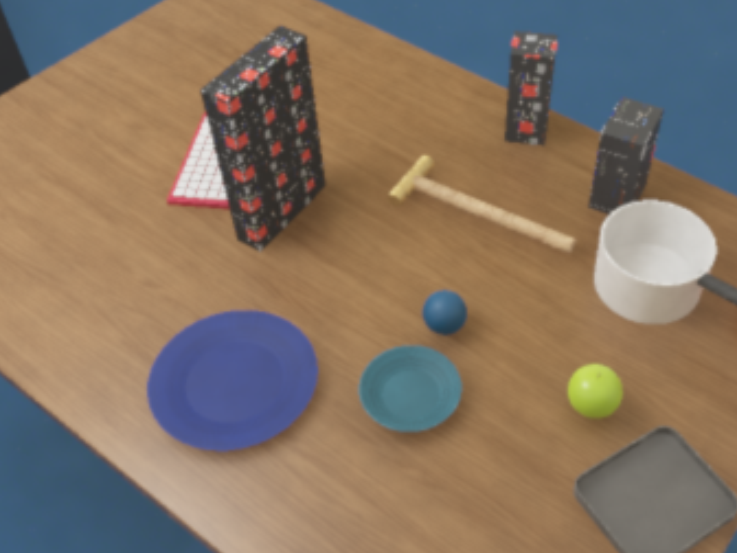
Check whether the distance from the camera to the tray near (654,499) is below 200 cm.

Yes

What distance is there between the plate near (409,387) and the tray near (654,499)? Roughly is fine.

37 cm

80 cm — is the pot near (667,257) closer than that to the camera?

No

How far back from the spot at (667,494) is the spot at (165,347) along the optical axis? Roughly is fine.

19 cm

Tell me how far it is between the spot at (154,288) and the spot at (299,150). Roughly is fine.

31 cm

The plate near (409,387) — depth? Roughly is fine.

131 cm

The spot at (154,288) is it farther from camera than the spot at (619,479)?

Yes

